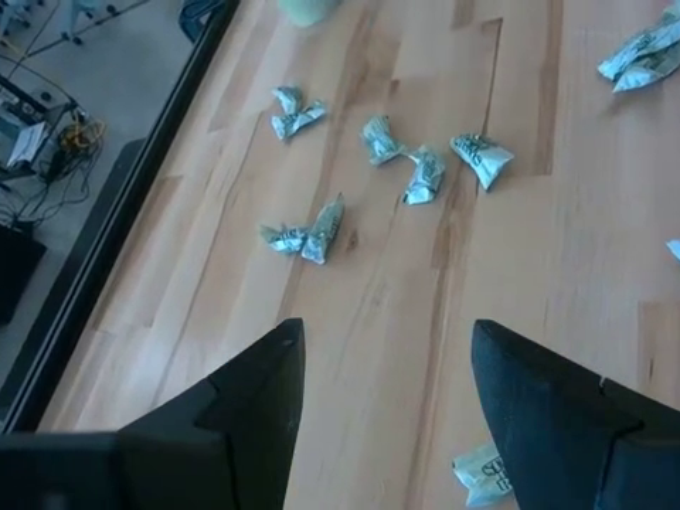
Q: Find the depth of the spot at pixel x=84, y=204. Report lengths in mm.
A: It's roughly 2496 millimetres from the lens.
Q: How far is the spot at pixel x=129, y=302 from me, looking through this camera? Report lengths in mm.
A: I'd estimate 421 millimetres.
Q: Estimate the distance from the camera to the spot at pixel x=282, y=441. Report lengths in mm.
A: Around 83 millimetres.
